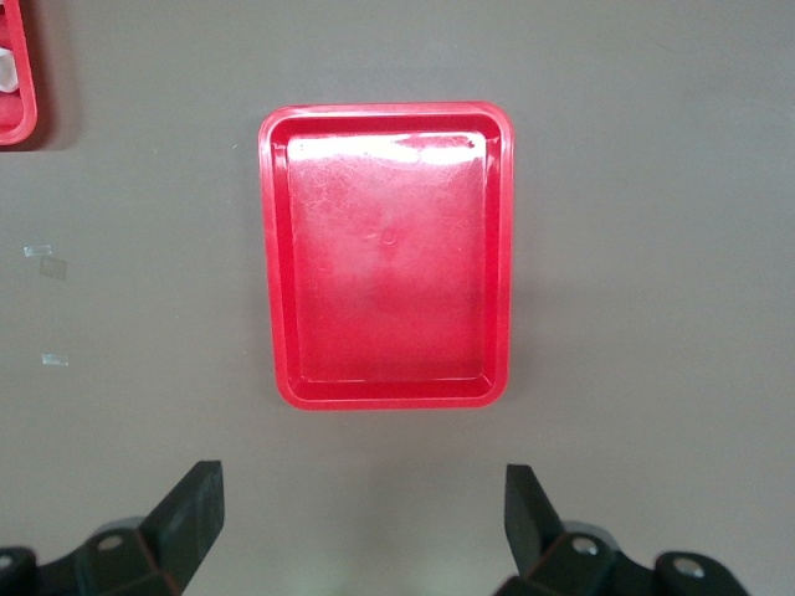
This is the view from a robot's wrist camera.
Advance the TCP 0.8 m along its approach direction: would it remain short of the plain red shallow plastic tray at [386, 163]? No.
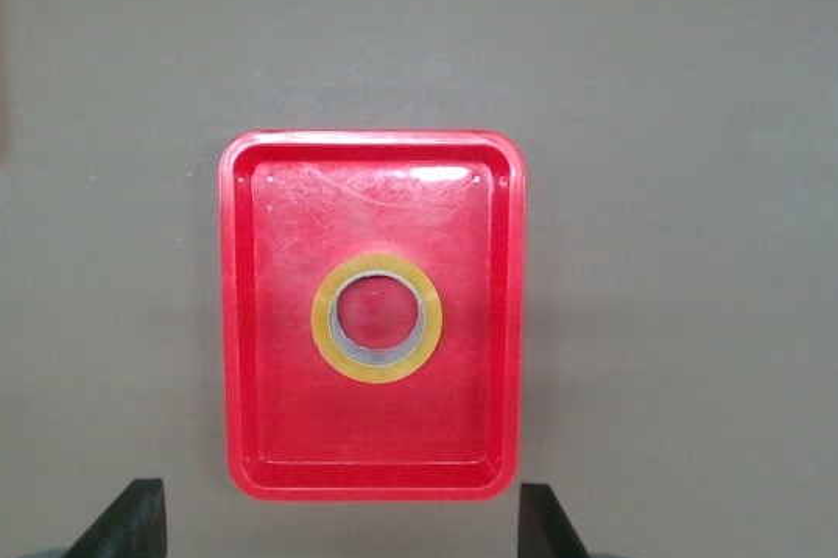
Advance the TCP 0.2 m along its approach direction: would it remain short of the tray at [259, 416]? Yes.
